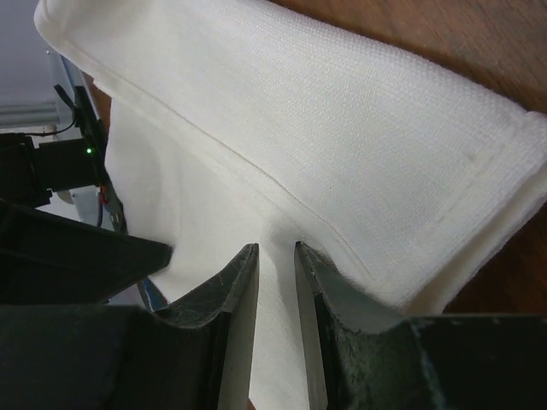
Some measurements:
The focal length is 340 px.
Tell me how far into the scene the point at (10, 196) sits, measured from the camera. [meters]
The depth is 0.365 metres.

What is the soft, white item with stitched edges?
A piece of white cloth.

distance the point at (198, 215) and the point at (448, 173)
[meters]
approx 0.161 metres

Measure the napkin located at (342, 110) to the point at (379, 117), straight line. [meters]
0.014 metres

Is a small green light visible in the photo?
Yes, a small green light is visible on a dark device.

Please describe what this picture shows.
The picture shows a white cloth with stitched edges on a brown wooden surface, with dark gripper fingers in the foreground and dark equipment at the left.

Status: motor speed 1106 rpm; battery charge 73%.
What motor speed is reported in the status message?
The reported motor speed is 1106 rpm.

